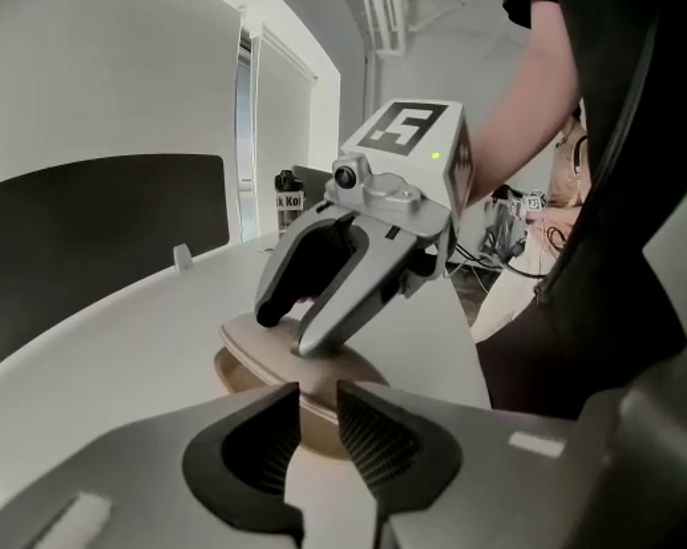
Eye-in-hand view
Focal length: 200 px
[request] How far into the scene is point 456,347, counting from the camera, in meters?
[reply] 0.247 m
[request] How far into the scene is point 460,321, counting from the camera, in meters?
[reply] 0.306 m
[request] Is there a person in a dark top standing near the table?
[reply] Yes, on the right
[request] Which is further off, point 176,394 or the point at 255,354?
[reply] Point 176,394
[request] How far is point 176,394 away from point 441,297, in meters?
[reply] 0.436 m
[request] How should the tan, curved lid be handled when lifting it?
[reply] Grip it gently and keep it level
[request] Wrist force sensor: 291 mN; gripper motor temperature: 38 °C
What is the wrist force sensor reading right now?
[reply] The wrist force sensor reads 291 mN.
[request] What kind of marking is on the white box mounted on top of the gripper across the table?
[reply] A black-and-white square marker
